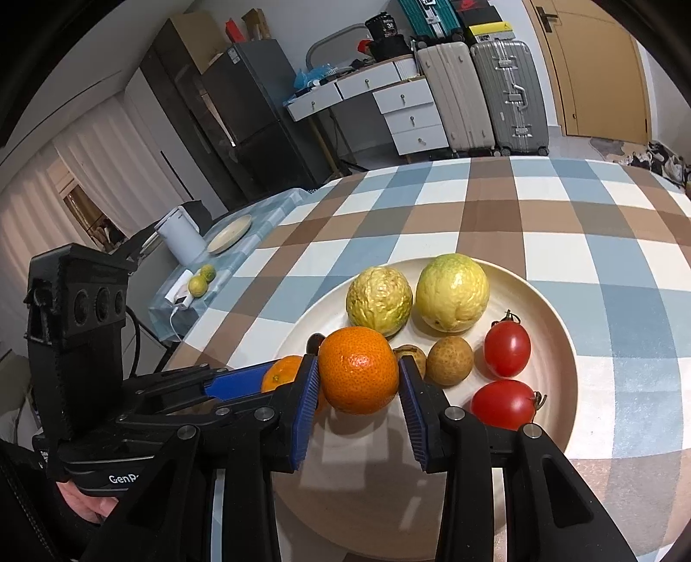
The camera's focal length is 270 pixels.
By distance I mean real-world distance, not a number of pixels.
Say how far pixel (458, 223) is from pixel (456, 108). Approx. 71.9 inches.
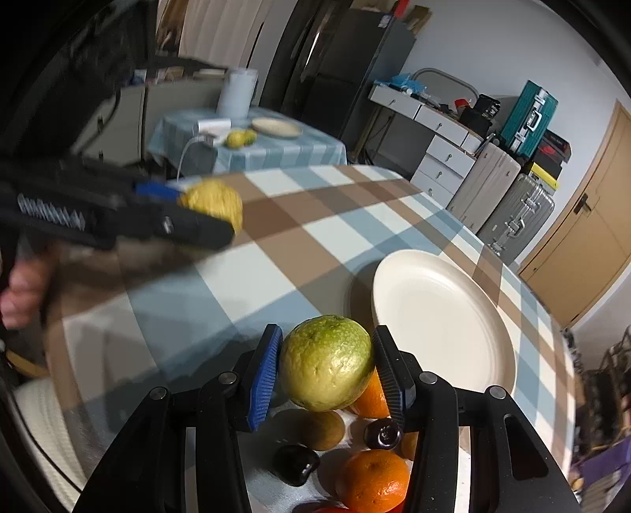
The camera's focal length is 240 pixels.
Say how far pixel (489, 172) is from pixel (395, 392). Approx. 87.6 inches.
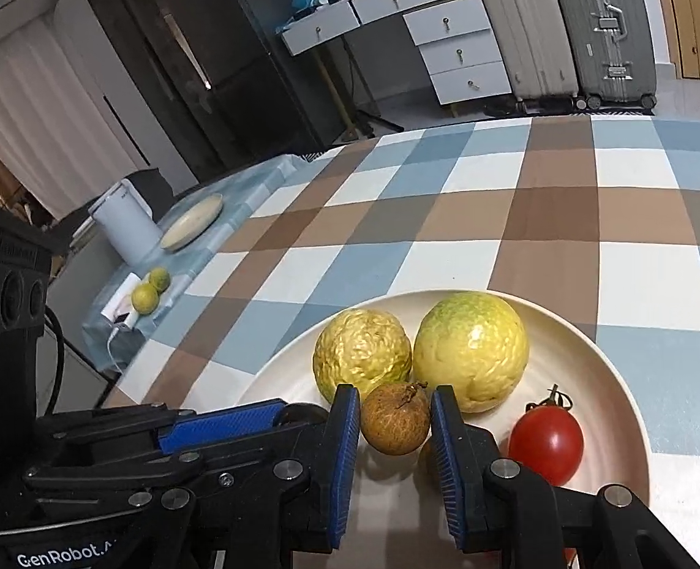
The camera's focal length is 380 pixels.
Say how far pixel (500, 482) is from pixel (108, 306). Approx. 41.4 inches.
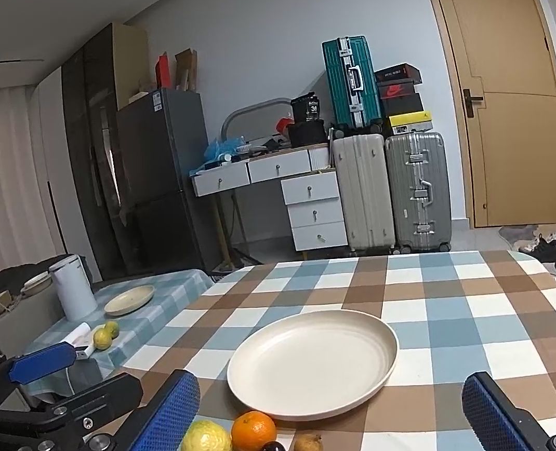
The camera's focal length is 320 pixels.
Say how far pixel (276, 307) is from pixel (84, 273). Approx. 46.6 inches.
